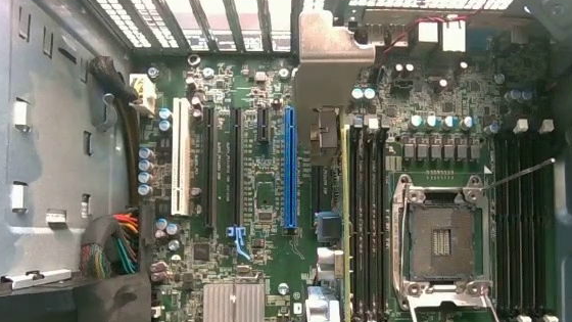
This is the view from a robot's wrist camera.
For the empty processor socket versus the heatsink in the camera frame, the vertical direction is up.
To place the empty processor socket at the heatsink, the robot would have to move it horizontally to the left in the image.
